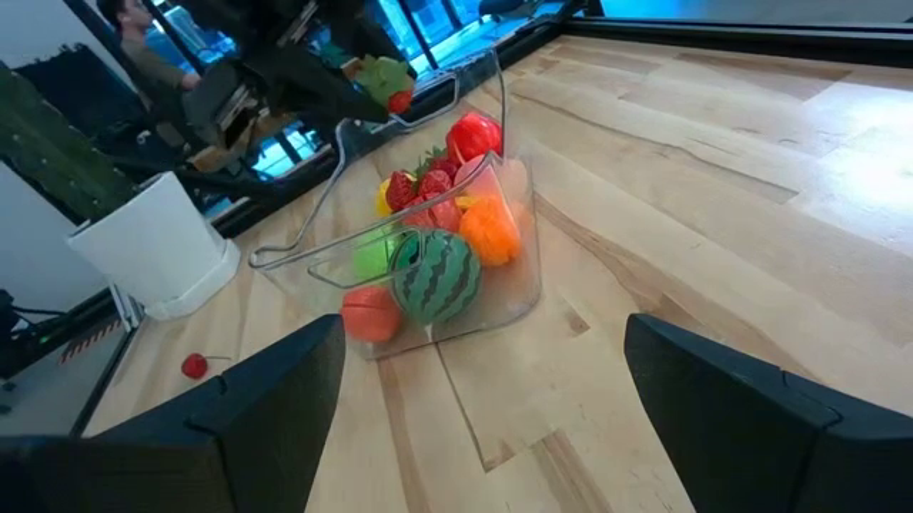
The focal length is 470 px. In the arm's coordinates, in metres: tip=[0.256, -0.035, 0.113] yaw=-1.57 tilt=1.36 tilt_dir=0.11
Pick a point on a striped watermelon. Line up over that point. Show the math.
Striped watermelon: at (435, 287)
Spot straight below the gripper: below the picture
Error right in the picture ≈ -0.066 m
Error up in the picture ≈ 0.147 m
Picture right, in the arm's axes = (cos(yaw), sin(yaw)) = (cos(-1.57), sin(-1.57)) = (0.001, -1.000)
Picture up, in the arm's axes = (-sin(yaw), cos(yaw)) = (1.000, 0.001)
Move = error right × picture right + error up × picture up = -0.066 × (0.001, -1.000) + 0.147 × (1.000, 0.001) = (0.147, 0.066) m
New position = tip + move = (0.256, -0.035) + (0.147, 0.066) = (0.403, 0.031) m
Distance to move = √(0.147² + 0.066²) = 0.161 m
Lined up before the move (within 0.02 m)? 0.161 ≥ 0.02, so no
